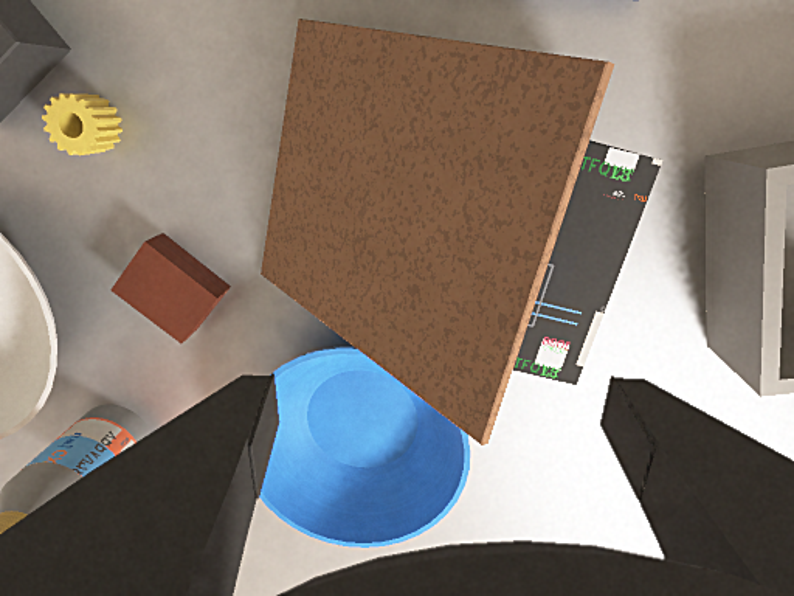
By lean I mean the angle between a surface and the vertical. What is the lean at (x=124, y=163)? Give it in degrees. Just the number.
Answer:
90
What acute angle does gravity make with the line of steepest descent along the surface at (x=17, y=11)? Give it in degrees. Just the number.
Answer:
0
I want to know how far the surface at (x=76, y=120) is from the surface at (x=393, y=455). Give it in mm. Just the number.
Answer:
241
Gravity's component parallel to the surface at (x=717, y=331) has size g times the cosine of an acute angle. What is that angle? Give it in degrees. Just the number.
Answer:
0
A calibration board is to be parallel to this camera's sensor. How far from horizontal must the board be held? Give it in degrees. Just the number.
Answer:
20
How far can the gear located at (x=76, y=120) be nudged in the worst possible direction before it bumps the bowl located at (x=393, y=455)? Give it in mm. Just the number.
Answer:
135
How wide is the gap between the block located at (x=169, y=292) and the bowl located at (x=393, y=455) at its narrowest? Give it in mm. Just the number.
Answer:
47
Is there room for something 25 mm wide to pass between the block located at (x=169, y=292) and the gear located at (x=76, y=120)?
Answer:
Yes.
